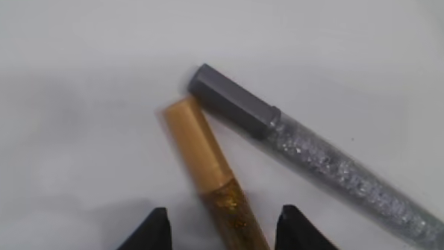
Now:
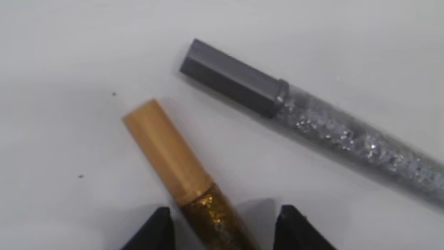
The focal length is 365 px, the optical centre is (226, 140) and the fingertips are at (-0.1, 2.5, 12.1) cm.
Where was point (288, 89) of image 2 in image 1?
[280, 115]
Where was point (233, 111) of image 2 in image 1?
[228, 130]
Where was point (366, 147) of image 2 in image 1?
[339, 172]
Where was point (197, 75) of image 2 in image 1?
[200, 95]
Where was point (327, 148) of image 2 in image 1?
[307, 171]
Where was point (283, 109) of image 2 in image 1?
[274, 133]
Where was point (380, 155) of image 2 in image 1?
[351, 180]
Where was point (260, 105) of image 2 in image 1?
[254, 127]
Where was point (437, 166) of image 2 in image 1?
[396, 193]
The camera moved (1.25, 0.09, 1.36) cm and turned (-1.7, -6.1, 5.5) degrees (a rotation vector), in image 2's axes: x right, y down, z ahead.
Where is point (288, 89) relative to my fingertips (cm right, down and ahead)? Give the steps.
In image 1: (280, 115)
Lens distortion: small
Without the rotation = (280, 115) rotated by (1.7, 6.1, -5.5) degrees = (317, 96)
Shift in x = 317 − 288 = 29 px
Pixels from centre = 317 − 226 = 91 px
Depth = (focal length × move right − pixels from centre × move ahead) / shift = (365 × 1.25 − 91 × 1.36) / 29 = (456.25 − 123.76) / 29 = 332.49 / 29 = 11.5 cm
Right of the camera = (x − centre x) × depth / focal length = (288 − 226) × 11.5 / 365 = 2.0 cm
Down from the camera = (y − centre y) × depth / focal length = (89 − 140) × 11.5 / 365 = -1.6 cm
From the fingertips = (right, down, depth) − fingertips = (2.0, -1.6, 11.5) − (-0.1, 2.5, 12.1) = (2.1, -4.1, -0.6) cm
Between the fingers? no
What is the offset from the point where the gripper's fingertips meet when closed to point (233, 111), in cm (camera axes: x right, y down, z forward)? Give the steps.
In image 1: (228, 130)
Lens distortion: small
Without the rotation = (228, 130) rotated by (1.7, 6.1, -5.5) degrees = (266, 117)
Shift in x = 266 − 233 = 33 px
Pixels from centre = 266 − 226 = 40 px
Depth = (focal length × move right − pixels from centre × move ahead) / shift = (365 × 1.25 − 40 × 1.36) / 33 = (456.25 − 54.4) / 33 = 401.85 / 33 = 12.2 cm
Right of the camera = (x − centre x) × depth / focal length = (233 − 226) × 12.2 / 365 = 0.2 cm
Down from the camera = (y − centre y) × depth / focal length = (111 − 140) × 12.2 / 365 = -1.0 cm
From the fingertips = (right, down, depth) − fingertips = (0.2, -1.0, 12.2) − (-0.1, 2.5, 12.1) = (0.3, -3.5, 0.1) cm
Between the fingers? no
